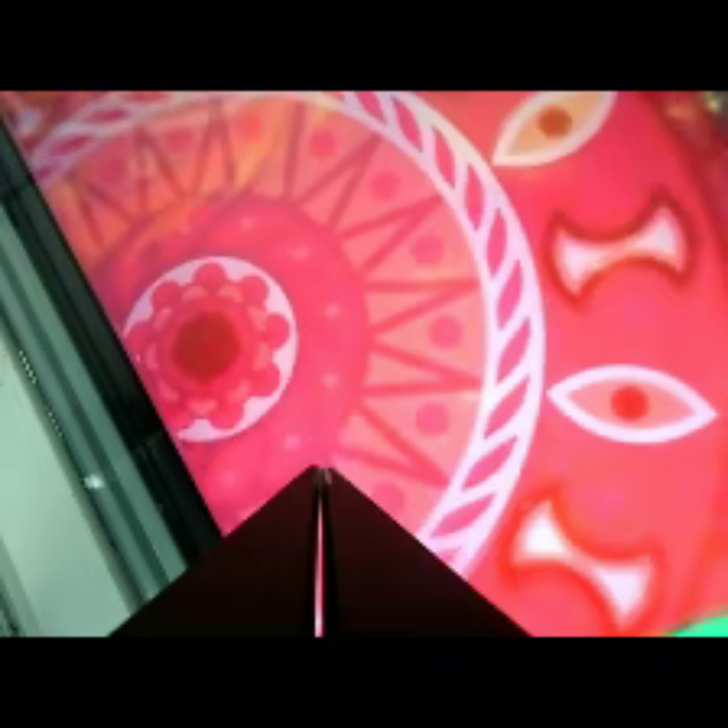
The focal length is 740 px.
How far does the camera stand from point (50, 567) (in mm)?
520

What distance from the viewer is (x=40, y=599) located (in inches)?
20.38

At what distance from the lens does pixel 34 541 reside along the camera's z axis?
52.9 cm
